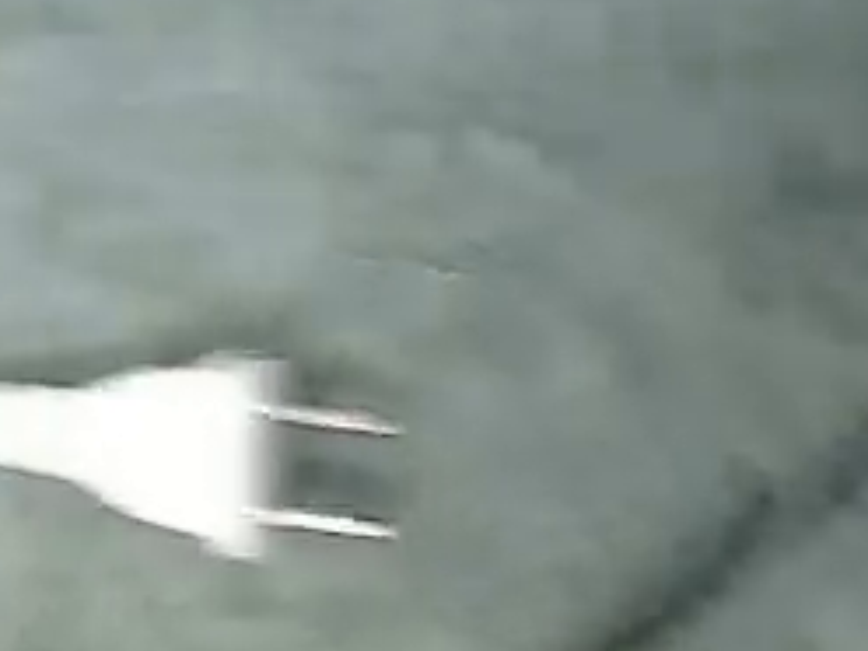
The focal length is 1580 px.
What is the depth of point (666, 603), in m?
0.199
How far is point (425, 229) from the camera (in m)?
0.193
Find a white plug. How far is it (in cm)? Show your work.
Pixel: (166, 446)
Edge pixels: (161, 369), (161, 526)
Apparent span = 526 − 369 = 157 px
True span ≈ 2.0 cm
Distance from the camera = focal length × true span ÷ apparent span = 1580 × 2.0 ÷ 157 = 20.1 cm
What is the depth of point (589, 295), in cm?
19.4
